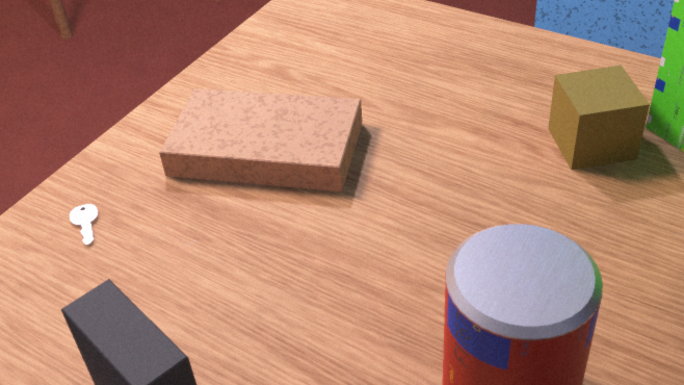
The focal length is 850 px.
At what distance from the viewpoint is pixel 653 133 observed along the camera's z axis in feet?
2.13

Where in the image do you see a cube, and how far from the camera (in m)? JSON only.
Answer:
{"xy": [597, 117], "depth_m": 0.596}

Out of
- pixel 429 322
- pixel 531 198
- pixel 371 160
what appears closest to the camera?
pixel 429 322

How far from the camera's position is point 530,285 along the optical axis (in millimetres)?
403

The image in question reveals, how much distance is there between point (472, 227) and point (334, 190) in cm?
10.5

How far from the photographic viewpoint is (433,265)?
565 millimetres

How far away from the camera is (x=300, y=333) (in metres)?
0.53

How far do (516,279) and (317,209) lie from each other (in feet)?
0.76

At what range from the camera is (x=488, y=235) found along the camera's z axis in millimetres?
429

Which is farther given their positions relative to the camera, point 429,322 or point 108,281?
point 429,322

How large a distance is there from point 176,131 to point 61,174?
0.323 ft

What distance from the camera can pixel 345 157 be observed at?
62.6 centimetres

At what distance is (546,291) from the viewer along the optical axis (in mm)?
400

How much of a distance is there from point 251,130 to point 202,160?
0.04m

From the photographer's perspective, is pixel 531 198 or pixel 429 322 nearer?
pixel 429 322

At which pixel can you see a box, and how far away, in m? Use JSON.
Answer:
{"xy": [264, 138], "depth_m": 0.637}

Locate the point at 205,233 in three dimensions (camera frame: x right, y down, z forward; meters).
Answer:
(-0.097, 0.029, 0.601)

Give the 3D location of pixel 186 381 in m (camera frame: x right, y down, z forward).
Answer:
(-0.081, 0.098, 0.439)

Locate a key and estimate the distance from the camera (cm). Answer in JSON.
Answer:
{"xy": [84, 221], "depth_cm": 61.4}

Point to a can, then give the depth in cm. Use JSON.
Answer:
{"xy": [517, 337], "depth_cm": 38.6}

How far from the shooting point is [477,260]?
417 millimetres
